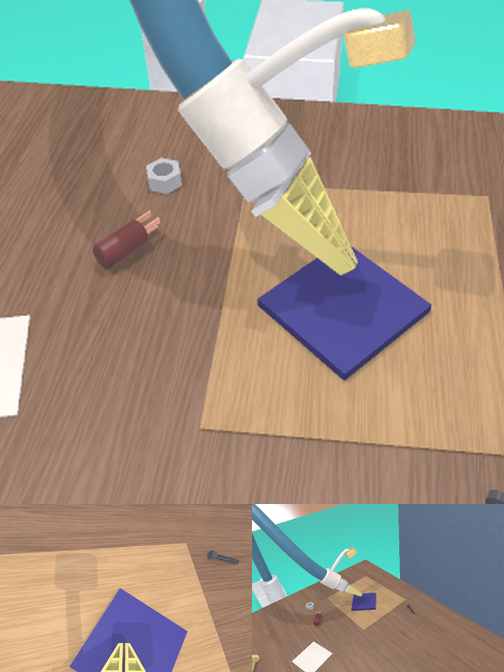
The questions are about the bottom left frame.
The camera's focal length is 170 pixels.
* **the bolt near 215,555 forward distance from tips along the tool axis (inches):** 5
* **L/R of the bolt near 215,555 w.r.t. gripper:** right
